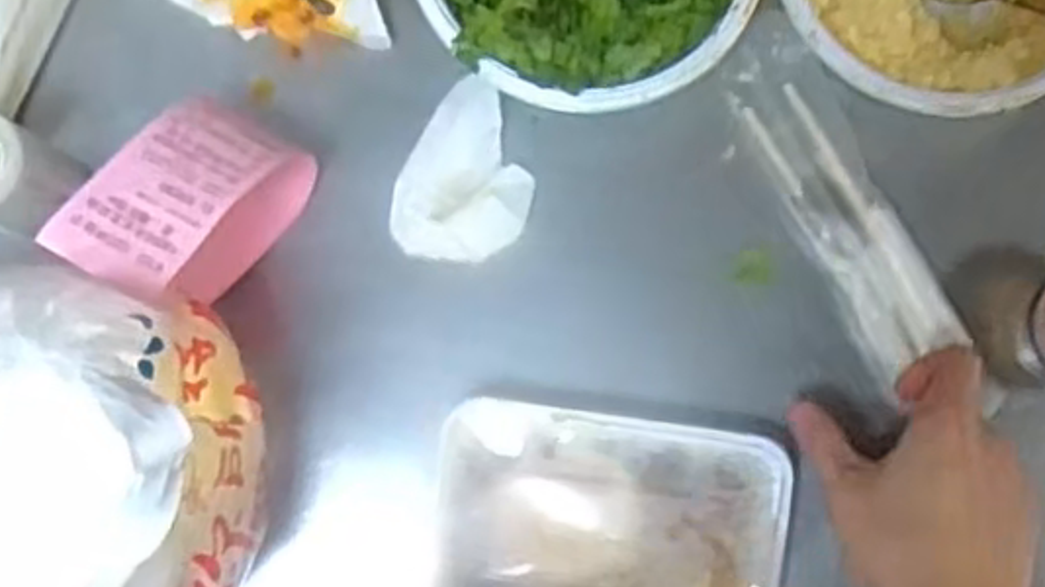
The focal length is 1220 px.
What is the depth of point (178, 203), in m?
0.531
